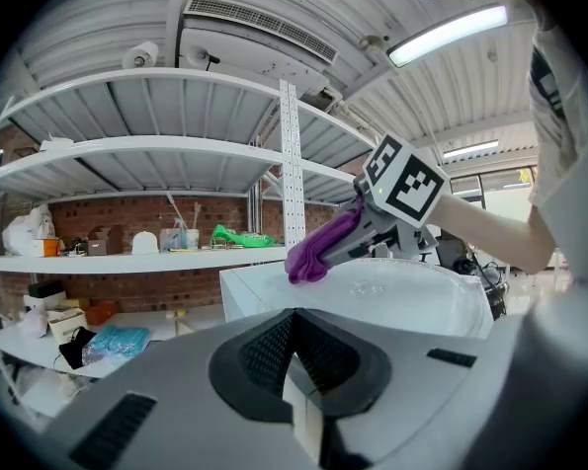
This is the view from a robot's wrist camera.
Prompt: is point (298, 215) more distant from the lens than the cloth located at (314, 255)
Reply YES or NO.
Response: YES

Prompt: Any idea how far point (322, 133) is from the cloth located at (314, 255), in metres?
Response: 1.163 m

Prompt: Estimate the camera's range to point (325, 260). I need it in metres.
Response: 0.214 m

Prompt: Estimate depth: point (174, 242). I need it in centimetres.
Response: 55.2 cm

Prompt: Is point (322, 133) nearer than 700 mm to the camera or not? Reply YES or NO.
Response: NO

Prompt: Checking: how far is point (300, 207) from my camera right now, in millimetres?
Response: 670 mm

